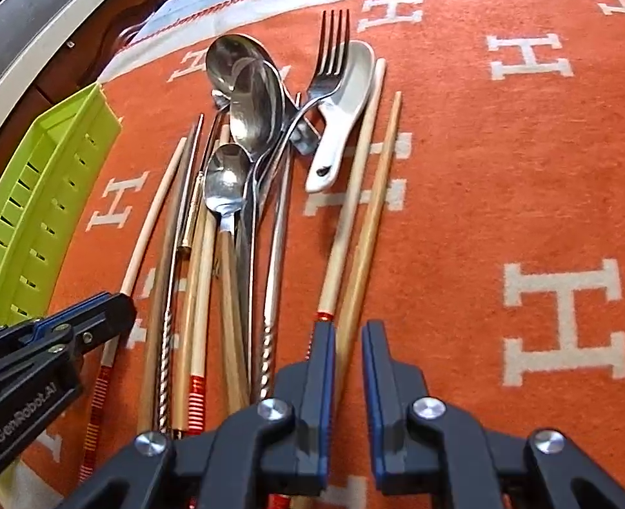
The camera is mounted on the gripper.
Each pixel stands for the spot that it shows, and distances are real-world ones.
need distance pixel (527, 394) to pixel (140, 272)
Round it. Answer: 20 centimetres
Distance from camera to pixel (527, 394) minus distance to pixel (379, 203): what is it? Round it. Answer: -5 centimetres
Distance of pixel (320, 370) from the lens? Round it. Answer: 10 centimetres
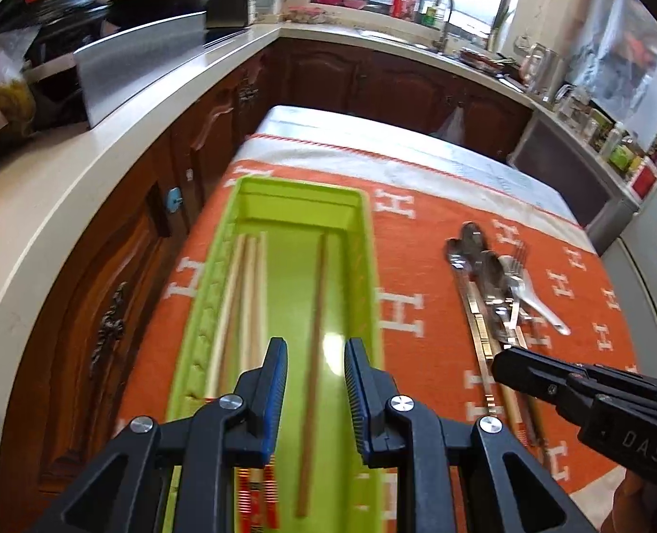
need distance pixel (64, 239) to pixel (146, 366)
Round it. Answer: 11 centimetres
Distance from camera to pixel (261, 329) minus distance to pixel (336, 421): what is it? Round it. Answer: 3 centimetres
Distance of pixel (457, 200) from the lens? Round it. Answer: 38 centimetres
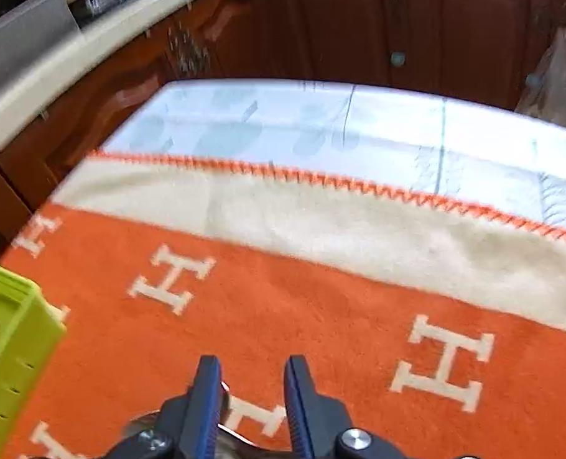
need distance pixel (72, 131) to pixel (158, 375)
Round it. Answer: 41 centimetres
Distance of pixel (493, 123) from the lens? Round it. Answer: 30 centimetres
